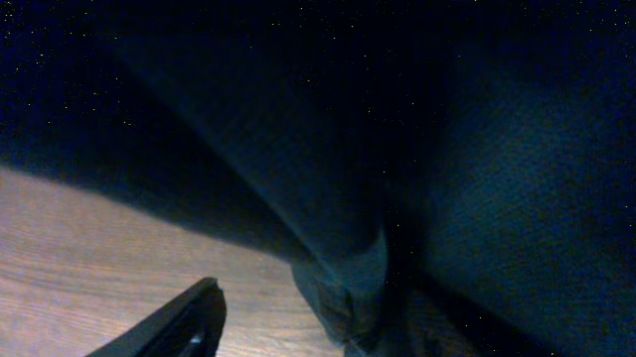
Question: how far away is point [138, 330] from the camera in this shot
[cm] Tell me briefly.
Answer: Somewhere near 6.2 cm.

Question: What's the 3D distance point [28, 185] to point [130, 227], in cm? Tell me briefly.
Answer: 14.9 cm or so.

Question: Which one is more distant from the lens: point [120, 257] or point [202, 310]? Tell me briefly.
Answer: Farther: point [120, 257]

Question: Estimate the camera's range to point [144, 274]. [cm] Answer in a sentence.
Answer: Point [144, 274] sits about 24.6 cm away.

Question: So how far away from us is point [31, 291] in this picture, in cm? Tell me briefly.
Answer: Maybe 26.6 cm.

